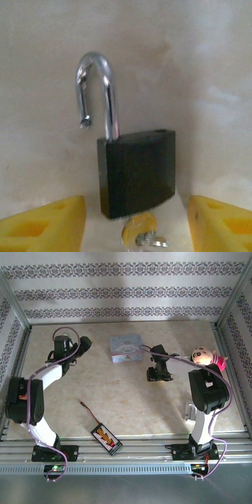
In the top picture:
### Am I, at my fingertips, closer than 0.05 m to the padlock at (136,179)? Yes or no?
Yes.

